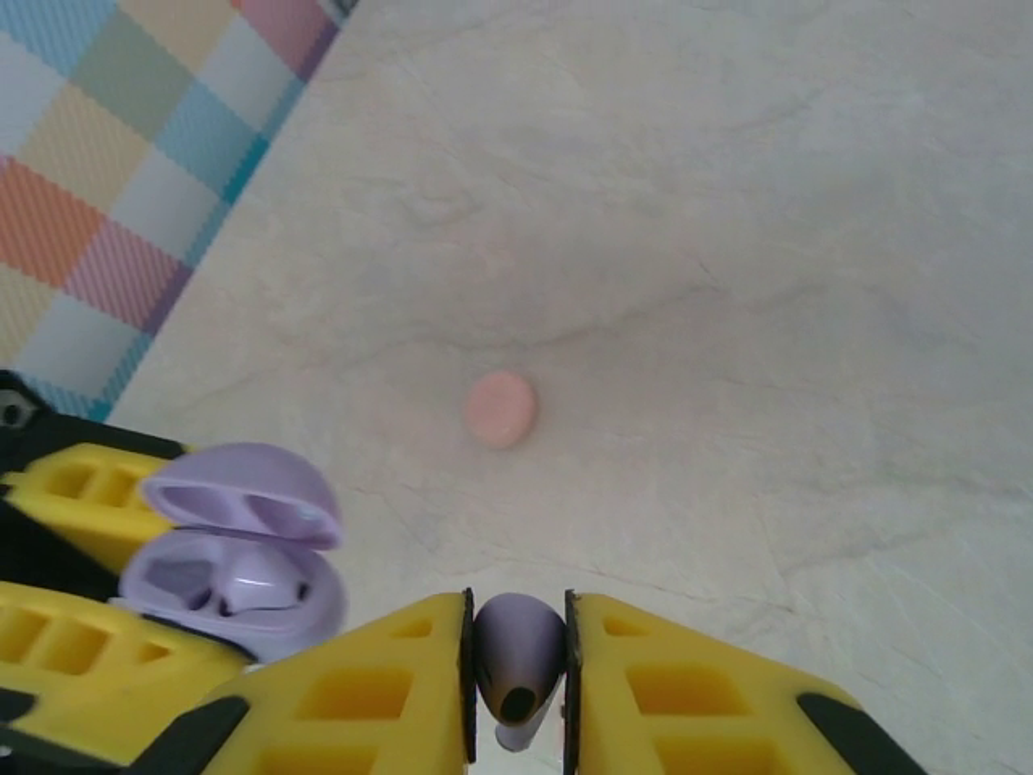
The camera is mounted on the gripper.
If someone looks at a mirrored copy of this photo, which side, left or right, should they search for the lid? right
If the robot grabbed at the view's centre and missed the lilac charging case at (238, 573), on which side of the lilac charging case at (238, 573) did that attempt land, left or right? right
